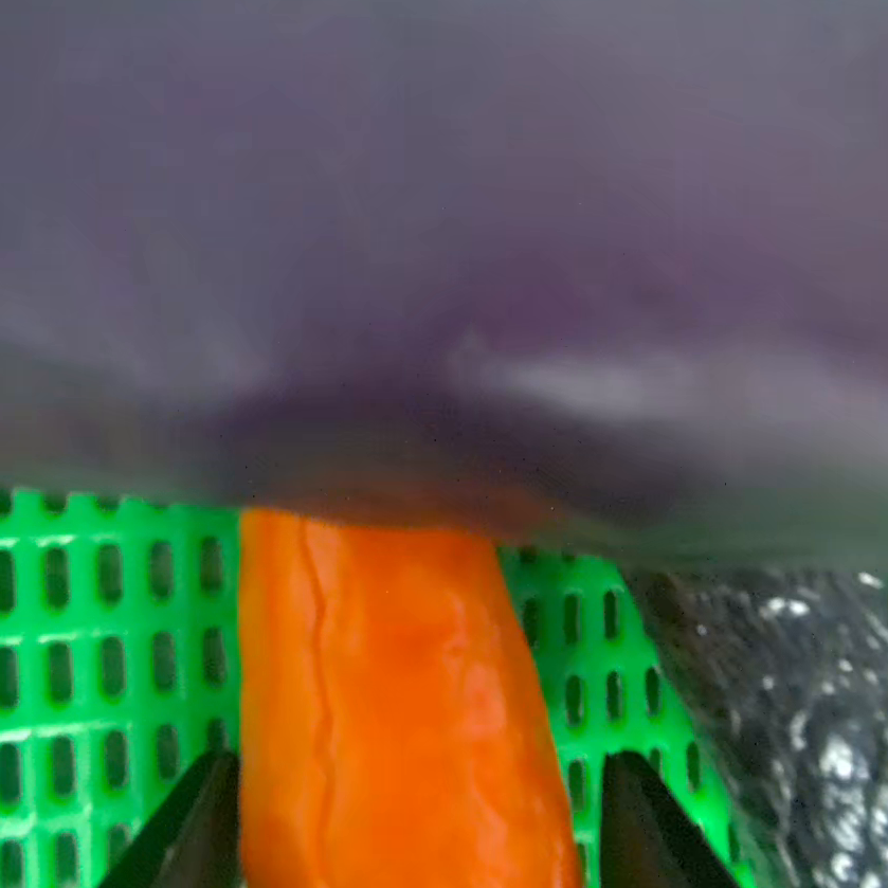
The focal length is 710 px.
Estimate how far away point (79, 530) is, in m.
0.098
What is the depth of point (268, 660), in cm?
7.6
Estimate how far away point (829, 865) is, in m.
0.083
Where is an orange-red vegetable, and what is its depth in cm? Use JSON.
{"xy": [408, 823], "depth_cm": 6.6}
